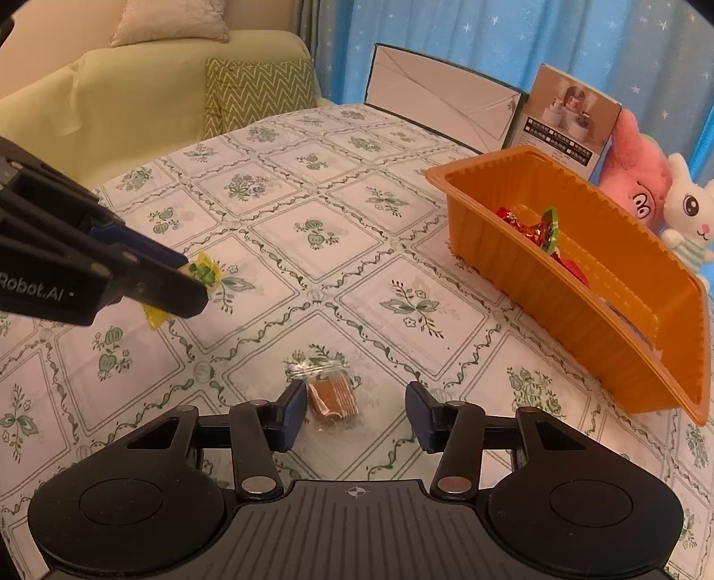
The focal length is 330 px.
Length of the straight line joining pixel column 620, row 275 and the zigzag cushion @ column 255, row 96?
1.153 m

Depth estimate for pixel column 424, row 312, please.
0.224 m

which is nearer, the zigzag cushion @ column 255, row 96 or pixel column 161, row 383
Pixel column 161, row 383

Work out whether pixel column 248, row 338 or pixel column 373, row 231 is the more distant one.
Pixel column 373, row 231

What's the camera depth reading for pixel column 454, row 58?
0.715 m

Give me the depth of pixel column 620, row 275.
0.284 m

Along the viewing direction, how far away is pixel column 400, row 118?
0.507 m

